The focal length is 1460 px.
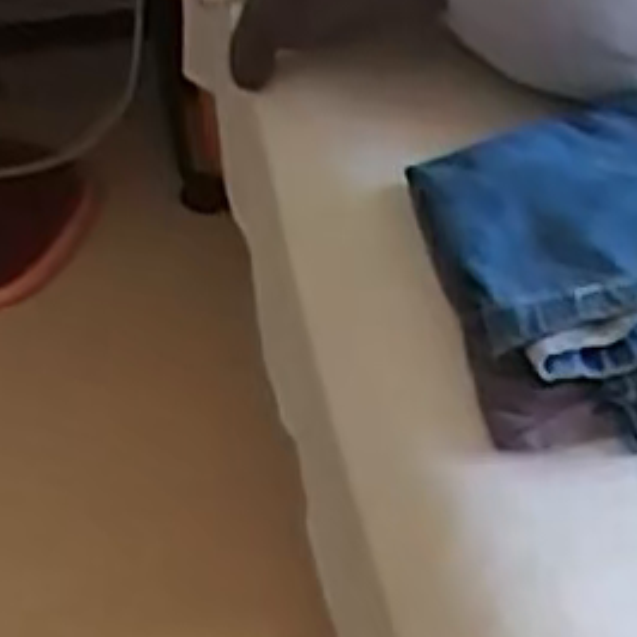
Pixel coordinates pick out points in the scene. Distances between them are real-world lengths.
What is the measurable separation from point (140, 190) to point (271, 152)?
2.723ft

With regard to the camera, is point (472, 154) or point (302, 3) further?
point (302, 3)

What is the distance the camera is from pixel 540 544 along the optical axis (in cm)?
55.4

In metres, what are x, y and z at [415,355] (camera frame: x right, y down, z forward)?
(0.047, 0.018, 0.712)

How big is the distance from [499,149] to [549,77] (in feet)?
0.203

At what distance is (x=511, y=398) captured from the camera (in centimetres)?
59.4

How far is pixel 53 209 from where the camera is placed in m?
1.487

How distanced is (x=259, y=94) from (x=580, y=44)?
194mm

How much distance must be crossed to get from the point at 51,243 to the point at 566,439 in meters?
0.996

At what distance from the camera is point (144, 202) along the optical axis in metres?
1.615

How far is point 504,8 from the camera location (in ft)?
2.277

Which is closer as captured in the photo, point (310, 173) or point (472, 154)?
point (472, 154)

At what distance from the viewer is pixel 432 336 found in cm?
70.3

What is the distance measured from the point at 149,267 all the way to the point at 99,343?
4.22 inches

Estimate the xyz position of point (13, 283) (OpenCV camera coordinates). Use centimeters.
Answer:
(-31.7, -3.5, 154.0)

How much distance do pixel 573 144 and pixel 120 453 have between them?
106.0 centimetres

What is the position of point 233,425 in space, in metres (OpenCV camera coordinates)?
(-0.095, 0.119, 1.628)

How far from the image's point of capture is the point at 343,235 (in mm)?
760

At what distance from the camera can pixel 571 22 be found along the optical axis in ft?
2.212

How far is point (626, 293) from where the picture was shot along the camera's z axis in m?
0.578
